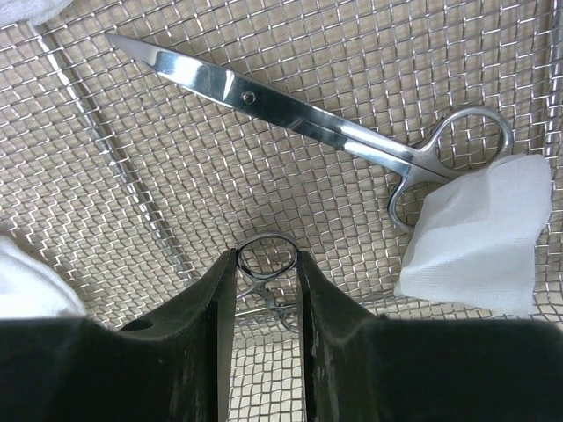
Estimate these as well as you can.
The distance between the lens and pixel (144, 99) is 119 mm.
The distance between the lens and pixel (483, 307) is 137 mm.
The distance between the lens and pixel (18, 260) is 154 mm.
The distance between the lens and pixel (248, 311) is 176 mm.
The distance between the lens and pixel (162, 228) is 150 mm.
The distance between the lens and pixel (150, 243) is 155 mm.
